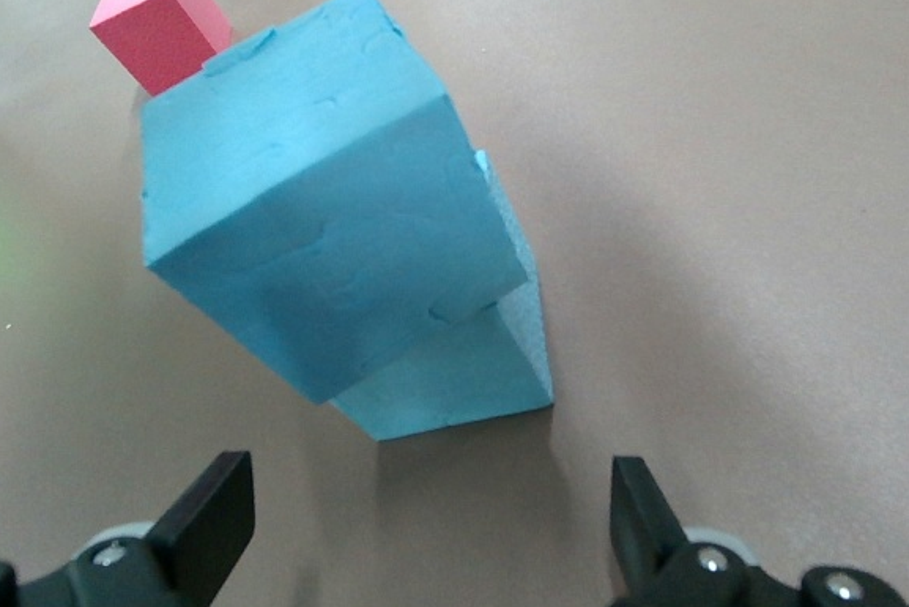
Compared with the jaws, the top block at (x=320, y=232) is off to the left.
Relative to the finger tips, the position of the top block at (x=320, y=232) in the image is higher.
